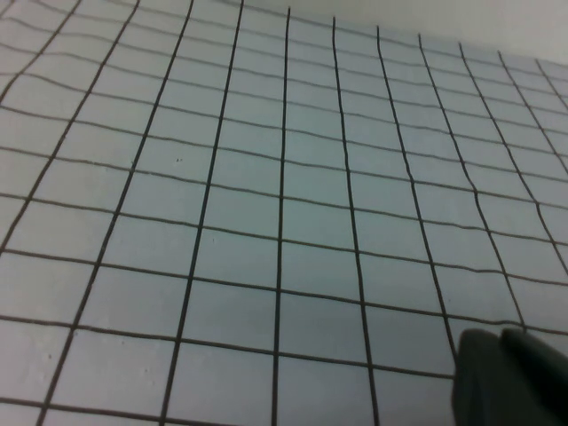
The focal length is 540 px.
**Estimate the true distance between the point at [126, 36] and the point at [538, 357].**
approximately 0.450 m

**Estimate the true distance between the point at [253, 74] and the point at [91, 256].**
approximately 0.247 m

**Estimate the true distance between the point at [270, 115] and the point at [125, 93].**
approximately 0.113 m

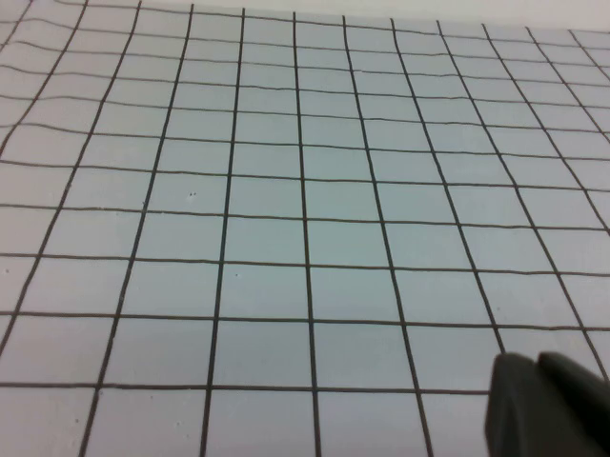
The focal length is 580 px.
**Estimate the true distance between the point at [236, 346] and the point at [383, 98].**
approximately 0.284 m

**Estimate the true distance between the point at [286, 21] and the point at [531, 36].**
approximately 0.268 m

**Estimate the true distance between the point at [54, 112] and the point at [213, 192].**
approximately 0.138 m

